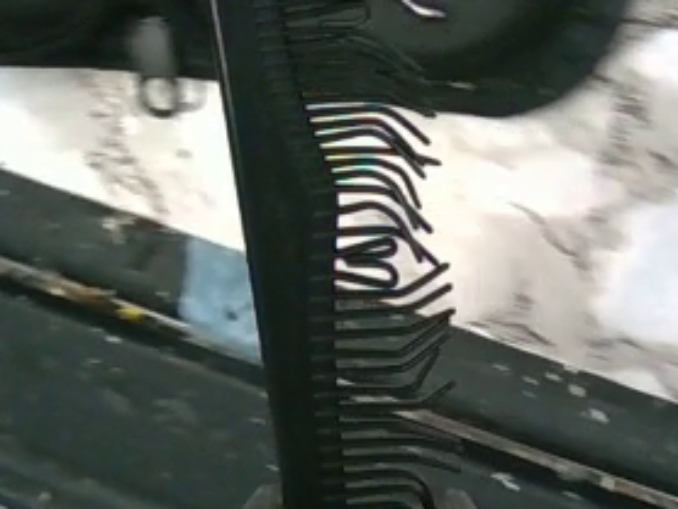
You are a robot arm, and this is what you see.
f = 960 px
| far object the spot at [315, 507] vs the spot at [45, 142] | the spot at [45, 142] |
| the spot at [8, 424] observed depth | 10 inches |
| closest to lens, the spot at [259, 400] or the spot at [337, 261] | the spot at [337, 261] |
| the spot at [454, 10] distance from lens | 7 inches |
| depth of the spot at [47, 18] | 8 inches |
